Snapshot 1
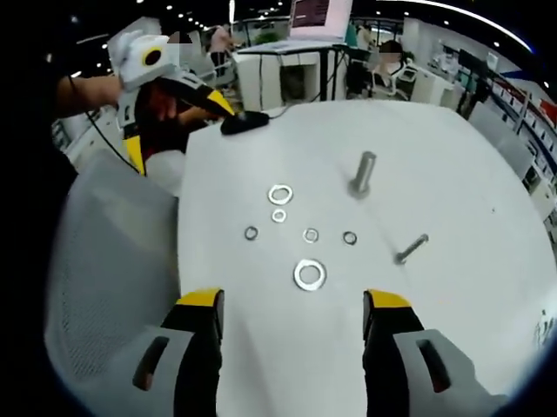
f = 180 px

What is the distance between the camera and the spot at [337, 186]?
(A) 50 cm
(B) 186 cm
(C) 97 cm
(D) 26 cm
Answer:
(D) 26 cm
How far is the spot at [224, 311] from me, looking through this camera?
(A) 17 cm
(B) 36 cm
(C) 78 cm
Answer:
(A) 17 cm
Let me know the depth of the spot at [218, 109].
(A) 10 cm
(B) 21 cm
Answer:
(B) 21 cm
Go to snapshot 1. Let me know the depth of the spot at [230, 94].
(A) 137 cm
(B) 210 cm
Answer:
(B) 210 cm
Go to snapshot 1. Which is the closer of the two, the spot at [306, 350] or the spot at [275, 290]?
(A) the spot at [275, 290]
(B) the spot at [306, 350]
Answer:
(B) the spot at [306, 350]
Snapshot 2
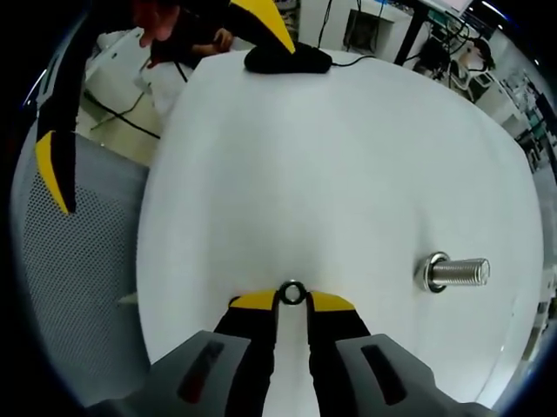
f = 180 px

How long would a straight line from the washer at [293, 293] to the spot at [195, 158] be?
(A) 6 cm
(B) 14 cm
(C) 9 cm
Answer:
(B) 14 cm
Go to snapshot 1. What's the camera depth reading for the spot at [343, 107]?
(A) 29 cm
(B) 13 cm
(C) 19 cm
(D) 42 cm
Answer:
(D) 42 cm
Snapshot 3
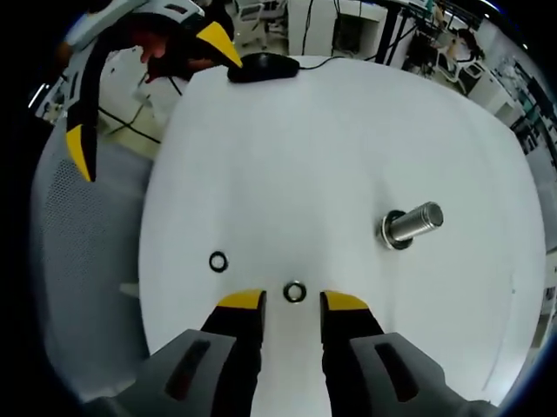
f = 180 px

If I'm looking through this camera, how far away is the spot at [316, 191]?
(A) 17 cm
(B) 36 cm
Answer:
(A) 17 cm
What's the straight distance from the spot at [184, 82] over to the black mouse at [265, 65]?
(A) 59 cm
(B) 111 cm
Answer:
(A) 59 cm
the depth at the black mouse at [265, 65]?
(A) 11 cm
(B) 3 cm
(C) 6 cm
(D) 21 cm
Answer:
(D) 21 cm
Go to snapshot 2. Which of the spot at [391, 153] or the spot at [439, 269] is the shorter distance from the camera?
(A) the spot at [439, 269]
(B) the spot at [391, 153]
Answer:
(A) the spot at [439, 269]
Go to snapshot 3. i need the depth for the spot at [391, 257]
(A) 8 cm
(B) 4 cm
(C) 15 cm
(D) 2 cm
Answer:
(C) 15 cm
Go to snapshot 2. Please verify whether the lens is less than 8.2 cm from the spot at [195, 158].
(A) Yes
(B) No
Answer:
(B) No
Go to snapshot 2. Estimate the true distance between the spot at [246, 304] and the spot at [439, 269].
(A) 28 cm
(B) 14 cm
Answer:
(B) 14 cm
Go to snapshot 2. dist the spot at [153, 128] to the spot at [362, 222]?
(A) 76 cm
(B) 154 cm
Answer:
(B) 154 cm
